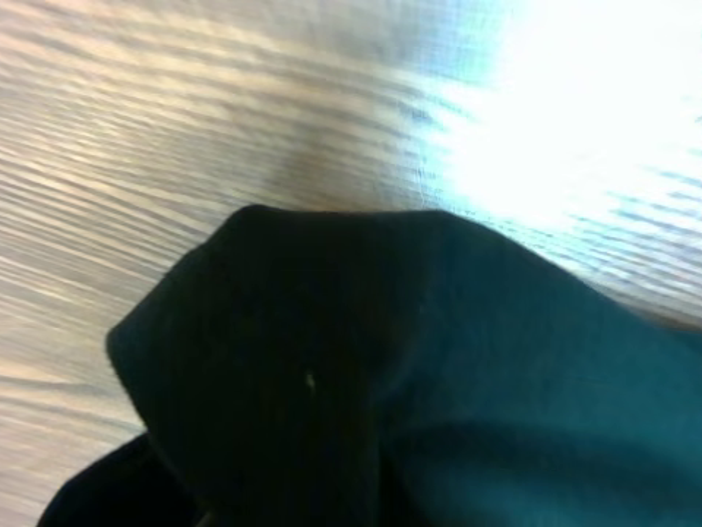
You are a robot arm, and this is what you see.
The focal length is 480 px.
Comparing how far the spot at (673, 467) and the spot at (698, 22) are from the camera, the farther is the spot at (673, 467).
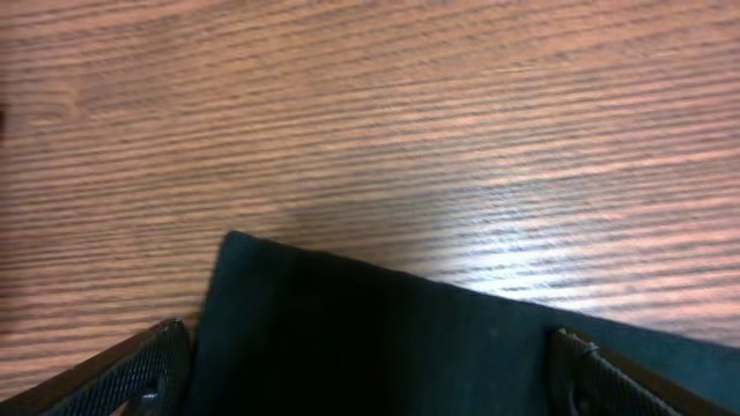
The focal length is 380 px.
Comparing how far the spot at (365, 261) and the spot at (200, 56) are from the camera, the farther is the spot at (200, 56).
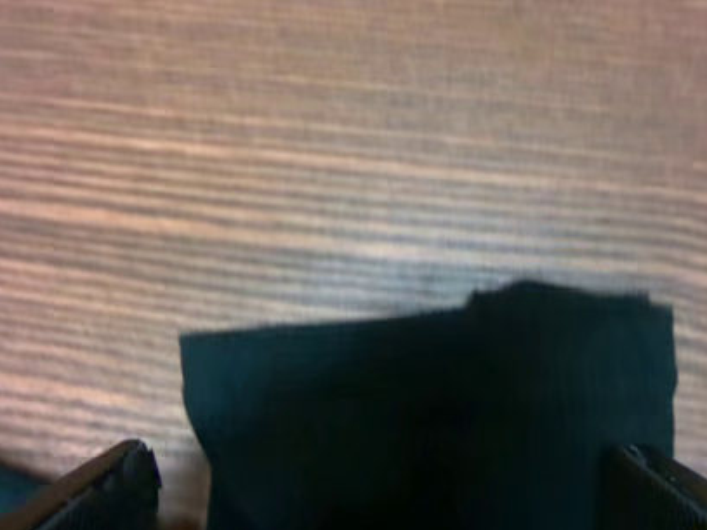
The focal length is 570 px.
Comparing how far the spot at (502, 402) and the spot at (209, 84) are from the camera, the farther is the spot at (209, 84).
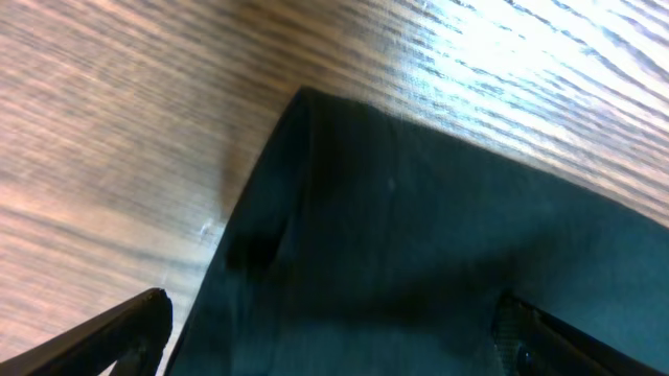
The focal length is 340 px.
Comparing how far the spot at (51, 60) and the spot at (145, 243) are from the camera, the farther is the spot at (145, 243).
